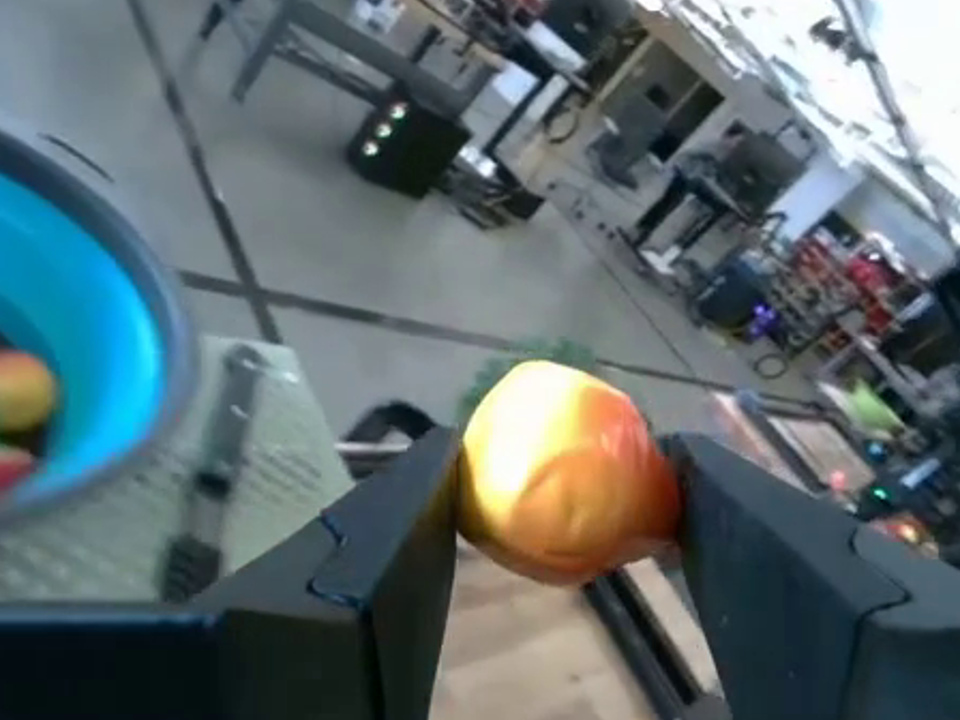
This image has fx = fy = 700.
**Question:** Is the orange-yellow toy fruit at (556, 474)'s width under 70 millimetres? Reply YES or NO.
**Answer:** YES

